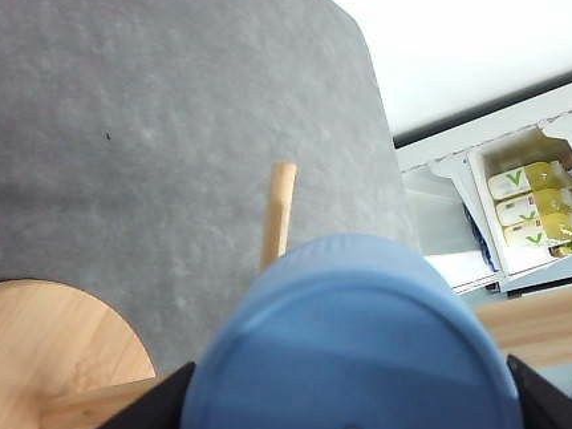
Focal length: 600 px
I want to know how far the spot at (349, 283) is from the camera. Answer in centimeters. 9.4 centimeters.
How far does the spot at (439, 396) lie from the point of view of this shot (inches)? 3.7 inches.
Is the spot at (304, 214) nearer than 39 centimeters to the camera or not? No.
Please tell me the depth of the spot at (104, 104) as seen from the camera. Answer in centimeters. 43.6 centimeters.
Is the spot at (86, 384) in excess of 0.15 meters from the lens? Yes.
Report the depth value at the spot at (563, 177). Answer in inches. 68.5 inches.
